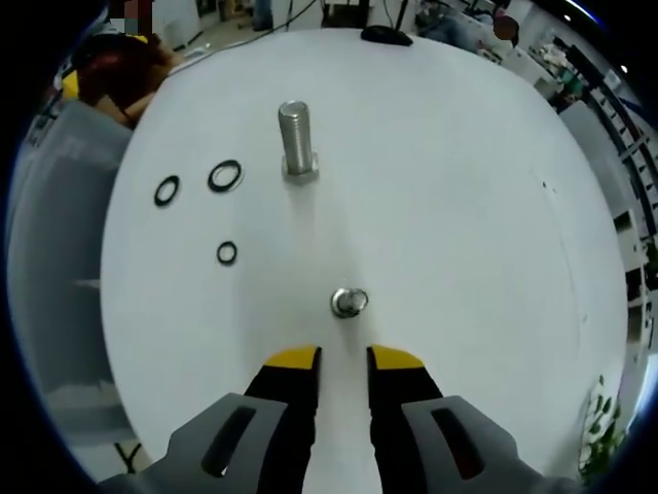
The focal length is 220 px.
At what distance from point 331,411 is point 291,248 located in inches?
4.73

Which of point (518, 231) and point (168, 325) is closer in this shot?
point (168, 325)

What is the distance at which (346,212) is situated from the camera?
16.2 centimetres

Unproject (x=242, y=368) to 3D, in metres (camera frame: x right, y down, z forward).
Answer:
(-0.066, 0.082, 0.127)

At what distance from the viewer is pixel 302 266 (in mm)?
150

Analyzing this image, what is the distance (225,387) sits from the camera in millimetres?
121

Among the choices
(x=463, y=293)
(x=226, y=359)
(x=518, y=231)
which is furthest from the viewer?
(x=518, y=231)

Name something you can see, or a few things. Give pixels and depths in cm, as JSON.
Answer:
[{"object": "large upright bolt", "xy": [296, 139], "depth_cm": 12.5}, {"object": "small bolt", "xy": [349, 301], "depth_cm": 14.4}]

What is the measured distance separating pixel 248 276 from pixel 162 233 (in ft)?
0.323

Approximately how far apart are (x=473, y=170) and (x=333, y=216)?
0.160 meters

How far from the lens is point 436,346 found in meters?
0.138

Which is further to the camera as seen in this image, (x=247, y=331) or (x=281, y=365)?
(x=247, y=331)

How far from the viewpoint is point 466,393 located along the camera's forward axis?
0.127 m

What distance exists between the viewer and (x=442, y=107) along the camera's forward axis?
0.214 meters

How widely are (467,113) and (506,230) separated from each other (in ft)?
0.581

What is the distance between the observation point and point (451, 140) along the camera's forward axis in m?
0.196

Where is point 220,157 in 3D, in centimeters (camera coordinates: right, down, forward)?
(-10.9, -8.9, 17.3)

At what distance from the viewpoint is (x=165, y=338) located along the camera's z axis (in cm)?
12.6
